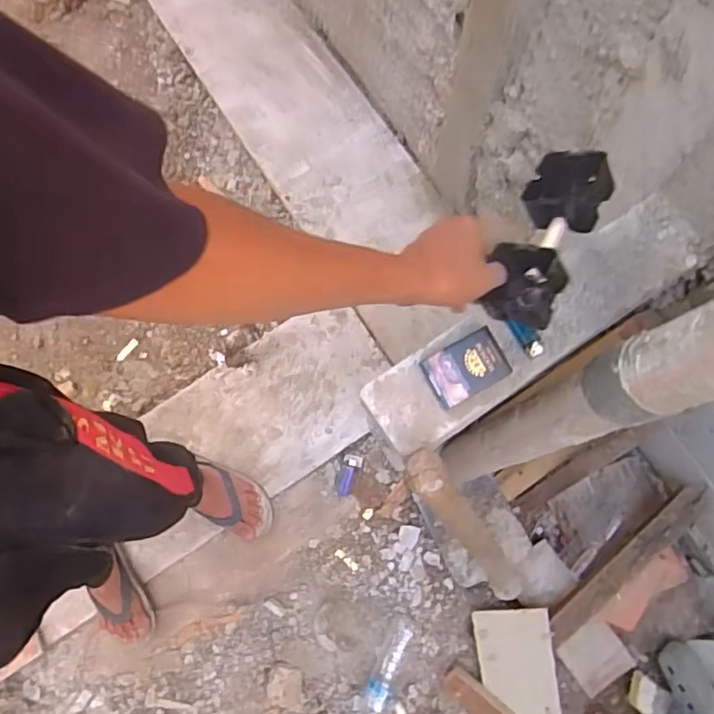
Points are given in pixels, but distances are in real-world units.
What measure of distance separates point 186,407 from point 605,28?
3.300 ft

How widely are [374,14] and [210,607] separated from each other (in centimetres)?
121.0

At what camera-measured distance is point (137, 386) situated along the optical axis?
4.291 ft

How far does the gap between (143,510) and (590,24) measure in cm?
78.2

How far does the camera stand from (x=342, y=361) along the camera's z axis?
1256mm

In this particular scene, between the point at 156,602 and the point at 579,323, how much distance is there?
1002mm

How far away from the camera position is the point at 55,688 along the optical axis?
1169 mm

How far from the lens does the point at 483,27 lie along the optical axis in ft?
2.683

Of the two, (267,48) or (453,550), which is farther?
(267,48)

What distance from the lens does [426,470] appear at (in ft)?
1.979

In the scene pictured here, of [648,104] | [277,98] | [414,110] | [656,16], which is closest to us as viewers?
[656,16]

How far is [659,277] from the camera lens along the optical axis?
2.243 ft

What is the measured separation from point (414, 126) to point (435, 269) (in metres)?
0.832

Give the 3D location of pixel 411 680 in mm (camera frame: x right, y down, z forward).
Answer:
(109, 643, 1176)

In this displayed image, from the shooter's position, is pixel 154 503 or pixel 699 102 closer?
pixel 699 102

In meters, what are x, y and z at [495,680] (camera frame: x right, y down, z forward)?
(0.268, 0.626, 1.145)

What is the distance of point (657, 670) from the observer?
1149mm

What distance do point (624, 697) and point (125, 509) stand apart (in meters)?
1.035

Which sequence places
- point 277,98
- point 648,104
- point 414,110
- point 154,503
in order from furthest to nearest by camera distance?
1. point 277,98
2. point 414,110
3. point 154,503
4. point 648,104

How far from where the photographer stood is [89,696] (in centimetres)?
117.2

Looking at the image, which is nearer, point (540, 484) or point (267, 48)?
point (540, 484)

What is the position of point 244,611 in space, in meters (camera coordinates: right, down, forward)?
(-0.232, 0.524, 1.216)

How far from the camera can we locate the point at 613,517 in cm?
112.4
